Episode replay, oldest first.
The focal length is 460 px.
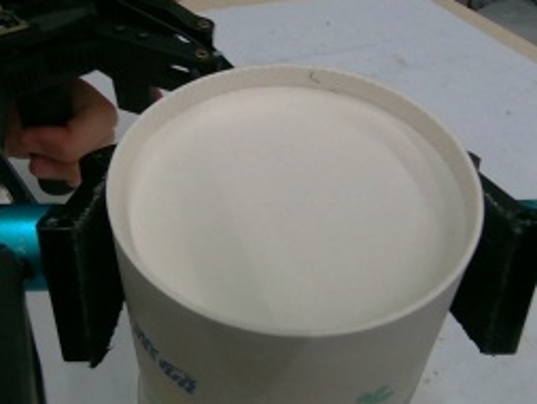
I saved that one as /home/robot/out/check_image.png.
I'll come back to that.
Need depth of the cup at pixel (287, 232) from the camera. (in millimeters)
Roughly 77 mm from the viewpoint.

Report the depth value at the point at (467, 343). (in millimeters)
I'd estimate 241 mm.

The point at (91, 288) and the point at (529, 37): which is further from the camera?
Looks like the point at (529, 37).

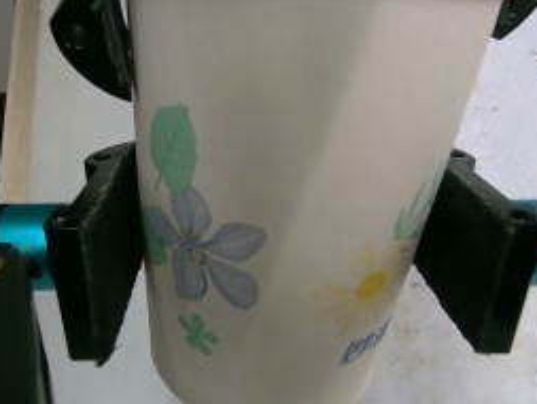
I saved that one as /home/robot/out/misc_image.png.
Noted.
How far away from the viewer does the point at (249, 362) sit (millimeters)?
It's about 75 mm away.

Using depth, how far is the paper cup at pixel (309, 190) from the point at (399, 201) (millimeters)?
That's roughly 14 mm.

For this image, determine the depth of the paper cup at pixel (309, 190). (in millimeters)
It's roughly 58 mm from the lens.

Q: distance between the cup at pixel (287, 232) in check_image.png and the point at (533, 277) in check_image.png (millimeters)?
They're about 41 mm apart.

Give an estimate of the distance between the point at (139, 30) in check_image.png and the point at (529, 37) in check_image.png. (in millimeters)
About 2347 mm apart.

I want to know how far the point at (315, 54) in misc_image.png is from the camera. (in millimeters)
The camera is 49 mm from the point at (315, 54) in misc_image.png.

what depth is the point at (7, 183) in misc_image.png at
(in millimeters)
That's 183 mm.

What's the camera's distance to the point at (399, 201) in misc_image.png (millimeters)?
The point at (399, 201) in misc_image.png sits about 63 mm away.

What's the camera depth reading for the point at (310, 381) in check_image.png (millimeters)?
70 mm or so.

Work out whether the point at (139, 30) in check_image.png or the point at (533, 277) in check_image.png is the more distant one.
The point at (139, 30) in check_image.png, it's more distant.

